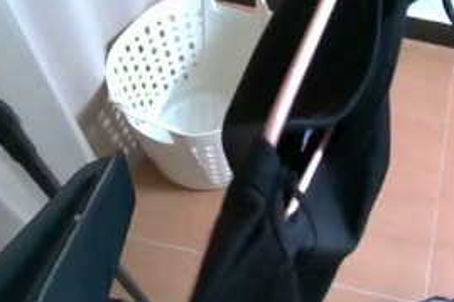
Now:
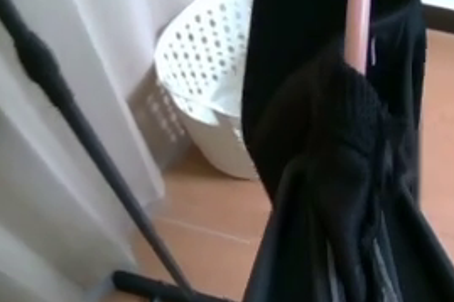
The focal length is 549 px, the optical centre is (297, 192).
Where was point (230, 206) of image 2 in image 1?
[183, 218]
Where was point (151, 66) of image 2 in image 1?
[102, 83]
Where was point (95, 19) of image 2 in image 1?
[43, 45]
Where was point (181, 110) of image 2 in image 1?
[134, 127]
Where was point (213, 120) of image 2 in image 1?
[168, 139]
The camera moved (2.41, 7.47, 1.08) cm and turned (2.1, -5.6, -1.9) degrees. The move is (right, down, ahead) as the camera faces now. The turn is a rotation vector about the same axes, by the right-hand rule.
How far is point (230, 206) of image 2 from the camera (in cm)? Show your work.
Same point in image 1: (183, 218)
Lens distortion: small
Without the rotation = (183, 218) rotated by (-2.1, 5.6, 1.9) degrees = (237, 235)
Disparity in y = 235 - 206 = 29 px
Pixels from centre = 235 - 192 = 43 px
Depth = (focal length * move down - pixels from centre * move ahead) / disparity = (549 * 7.47 - 43 * 1.08) / 29 = (4101.03 - 46.44) / 29 = 4054.59 / 29 = 139.8 cm
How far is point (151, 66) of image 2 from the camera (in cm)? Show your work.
Same point in image 1: (102, 83)
Lens distortion: small
Without the rotation = (102, 83) rotated by (-2.1, 5.6, 1.9) degrees = (165, 101)
Disparity in y = 101 - 66 = 35 px
Pixels from centre = 101 - 192 = -91 px
Depth = (focal length * move down - pixels from centre * move ahead) / disparity = (549 * 7.47 - (-91) * 1.08) / 35 = (4101.03 - (-98.28)) / 35 = 4199.31 / 35 = 120.0 cm
